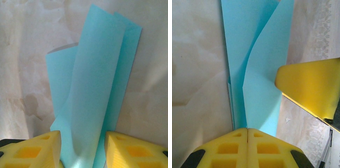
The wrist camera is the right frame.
the paper at pixel <255, 63> offset left or right of the gripper: Right: 0.6 centimeters
up-down alignment to the paper at pixel <255, 63>, tool frame: Up: 4.3 centimeters
the paper at pixel <255, 63> offset from the gripper tips along pointing direction: 2.6 centimeters
